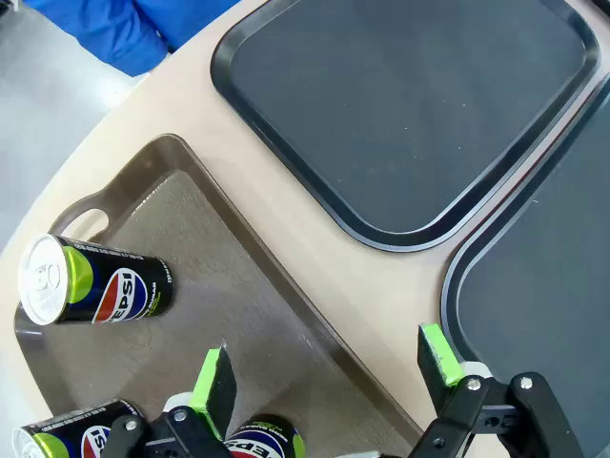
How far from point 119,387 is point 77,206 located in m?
0.165

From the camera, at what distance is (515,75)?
0.234 metres

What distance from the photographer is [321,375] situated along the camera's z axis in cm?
23.2

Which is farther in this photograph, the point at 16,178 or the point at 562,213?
the point at 16,178

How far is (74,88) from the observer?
1.111 metres

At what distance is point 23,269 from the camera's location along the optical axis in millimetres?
153

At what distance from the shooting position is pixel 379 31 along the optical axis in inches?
10.18

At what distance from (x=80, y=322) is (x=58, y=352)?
178mm

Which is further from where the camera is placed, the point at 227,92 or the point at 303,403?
the point at 227,92

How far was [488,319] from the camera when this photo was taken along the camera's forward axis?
21.7cm

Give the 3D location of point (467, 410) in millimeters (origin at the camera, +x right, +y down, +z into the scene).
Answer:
(43, 47, 77)

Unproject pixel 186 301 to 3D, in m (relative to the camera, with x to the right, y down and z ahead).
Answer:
(-0.093, 0.052, 0.256)

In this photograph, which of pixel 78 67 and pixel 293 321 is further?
pixel 78 67

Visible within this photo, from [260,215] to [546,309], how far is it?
229 millimetres

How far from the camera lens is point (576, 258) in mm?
209

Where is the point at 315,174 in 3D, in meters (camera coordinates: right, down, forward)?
(0.007, -0.044, 0.252)

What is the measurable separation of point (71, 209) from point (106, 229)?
0.124ft

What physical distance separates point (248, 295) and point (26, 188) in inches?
55.97

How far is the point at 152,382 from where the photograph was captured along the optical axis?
0.252 m

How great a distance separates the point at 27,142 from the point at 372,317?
1621 mm

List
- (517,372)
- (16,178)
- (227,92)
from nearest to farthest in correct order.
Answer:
(517,372) → (227,92) → (16,178)

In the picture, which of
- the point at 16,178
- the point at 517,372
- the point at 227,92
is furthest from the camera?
the point at 16,178

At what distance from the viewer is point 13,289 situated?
300 mm
